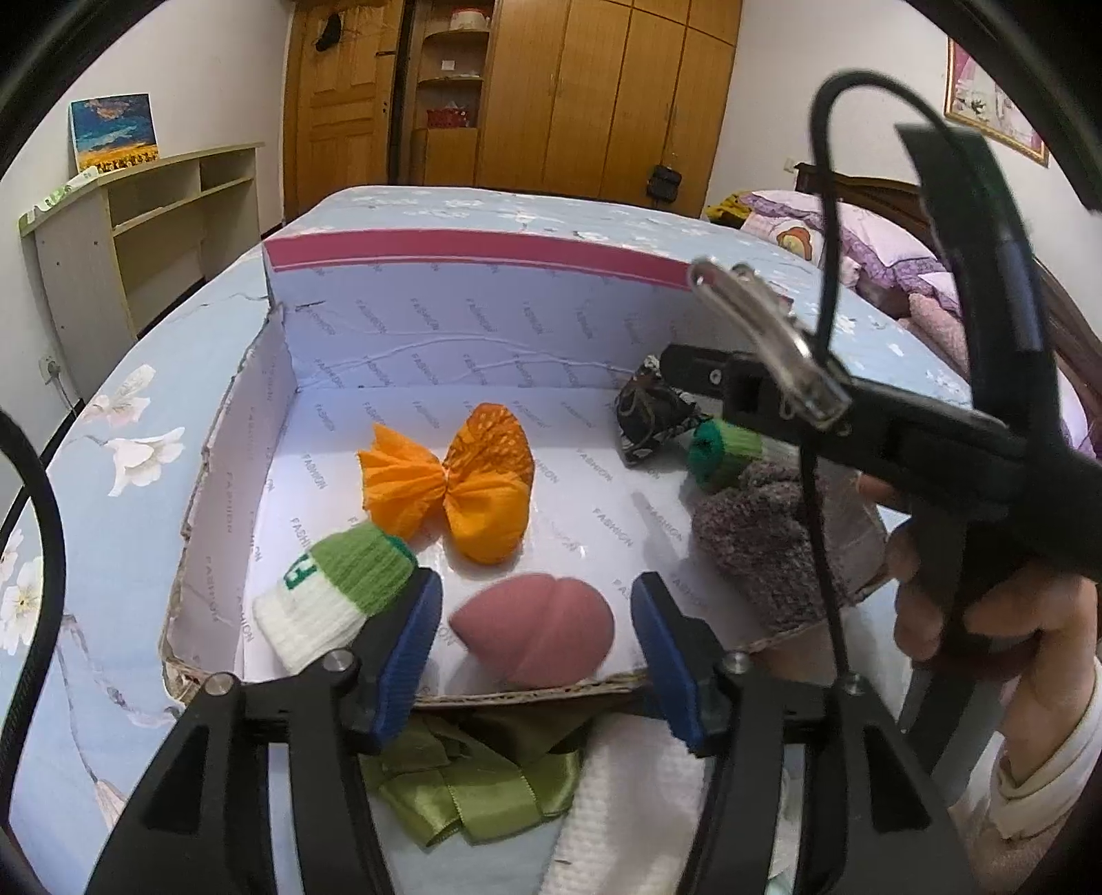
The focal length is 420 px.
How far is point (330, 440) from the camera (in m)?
0.189
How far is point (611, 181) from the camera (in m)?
2.264
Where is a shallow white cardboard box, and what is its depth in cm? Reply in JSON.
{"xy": [403, 330], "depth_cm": 19.4}
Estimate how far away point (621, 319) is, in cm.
20.6
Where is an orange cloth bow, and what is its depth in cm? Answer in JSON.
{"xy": [483, 476], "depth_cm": 15.4}
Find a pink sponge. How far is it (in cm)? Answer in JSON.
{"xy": [534, 629], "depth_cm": 9.9}
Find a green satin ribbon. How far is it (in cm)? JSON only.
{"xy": [495, 772], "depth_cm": 10.8}
